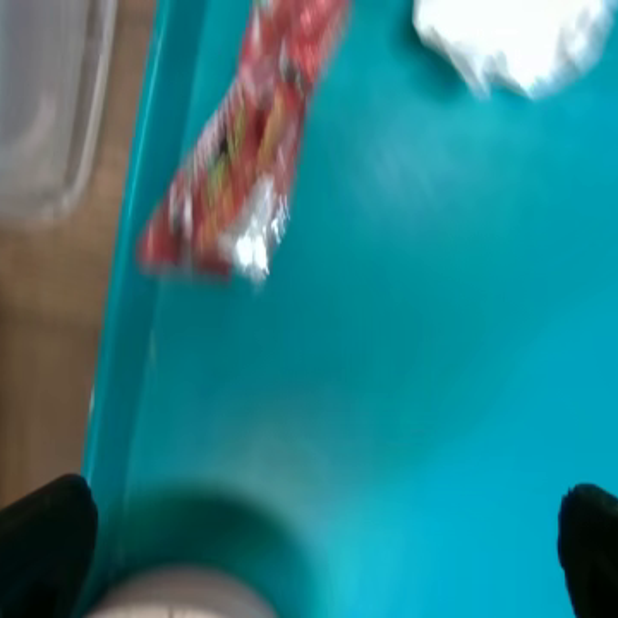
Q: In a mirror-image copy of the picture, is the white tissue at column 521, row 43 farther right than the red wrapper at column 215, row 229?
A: no
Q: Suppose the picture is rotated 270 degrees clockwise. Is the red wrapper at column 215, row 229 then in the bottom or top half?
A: bottom
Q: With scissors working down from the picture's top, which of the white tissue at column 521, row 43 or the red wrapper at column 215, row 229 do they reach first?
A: the white tissue
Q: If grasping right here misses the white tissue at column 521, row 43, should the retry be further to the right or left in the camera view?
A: right
